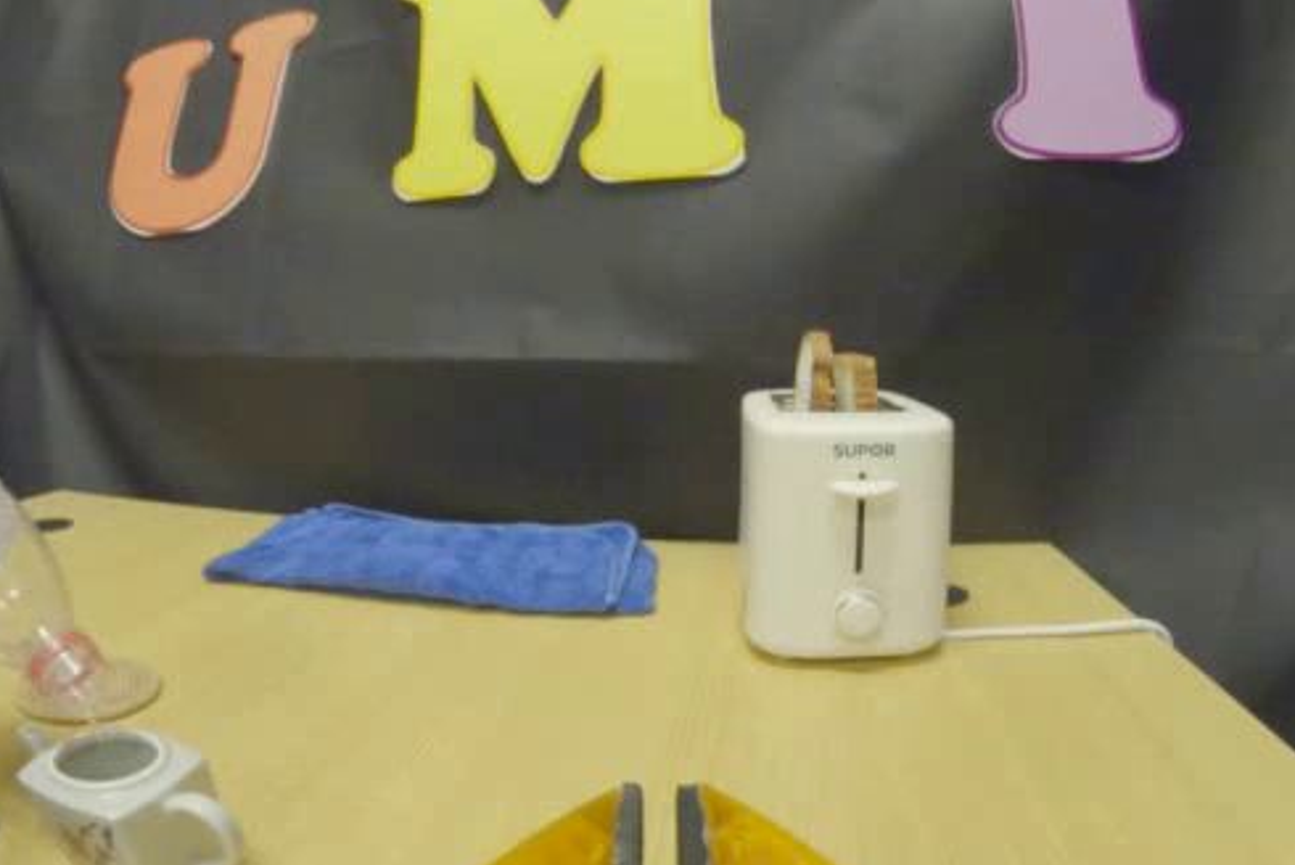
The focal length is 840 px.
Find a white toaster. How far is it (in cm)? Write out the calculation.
Position in the image: (836, 469)
Edge pixels: (741, 523), (947, 523)
Apparent size = 947 - 741 = 206 px
Physical size ≈ 12.2 cm
Distance = focal length · physical size / apparent size = 840 · 12.2 / 206 = 49.7 cm
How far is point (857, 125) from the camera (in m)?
0.633
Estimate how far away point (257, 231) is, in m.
0.827
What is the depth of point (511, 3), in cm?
72.8
